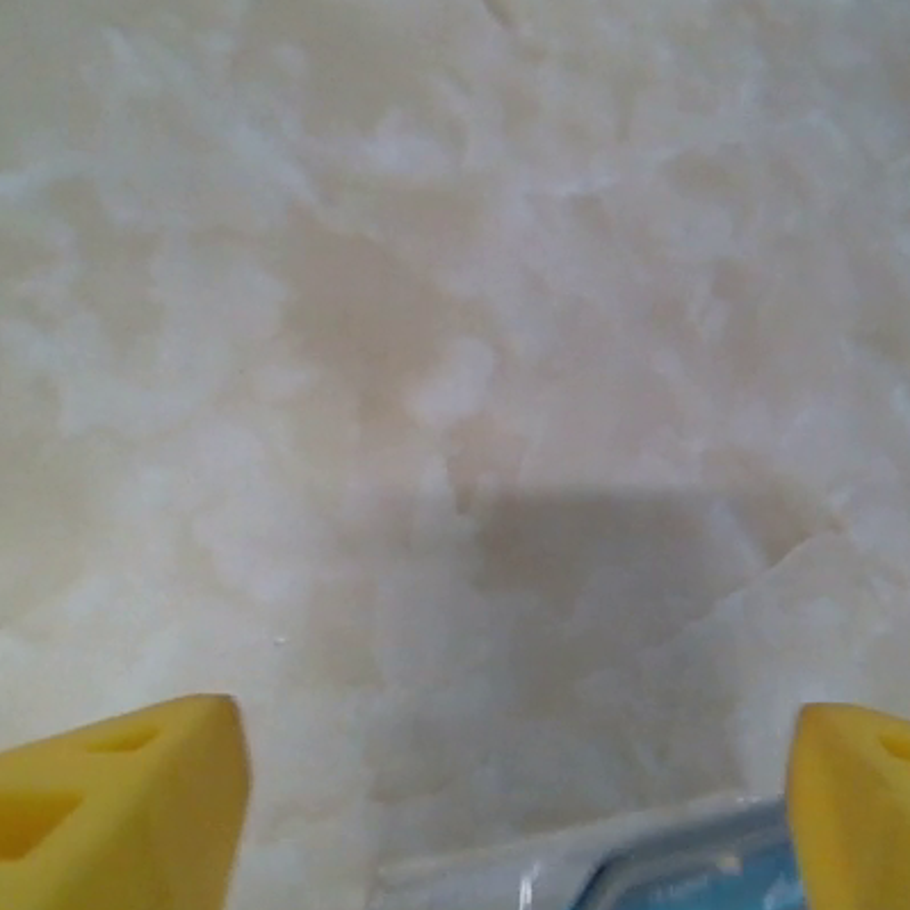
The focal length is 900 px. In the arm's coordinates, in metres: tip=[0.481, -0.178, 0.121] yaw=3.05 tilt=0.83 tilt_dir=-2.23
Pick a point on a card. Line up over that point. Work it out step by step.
Card: pixel (696, 902)
Going straight down, the gripper lands at: (255, 681)
Gap right in the picture ~ 0.059 m
Gap up in the picture ~ -0.034 m
Picture right, in the arm's axes = (cos(yaw), sin(yaw)) = (cos(3.05), sin(3.05)) = (-0.996, 0.091)
Picture up, in the arm's axes = (-sin(yaw), cos(yaw)) = (-0.091, -0.996)
Move = gap right * picture right + gap up * picture up = 0.059 * (-0.996, 0.091) + (-0.034) * (-0.091, -0.996) = (-0.056, 0.039) m
Goal = tip + move = (0.481, -0.178) + (-0.056, 0.039) = (0.425, -0.139) m
Distance to move = sqrt((-0.056)**2 + 0.039**2) = 0.068 m
Lined up before moving (within 0.02 m)? 0.068 >= 0.02, so no
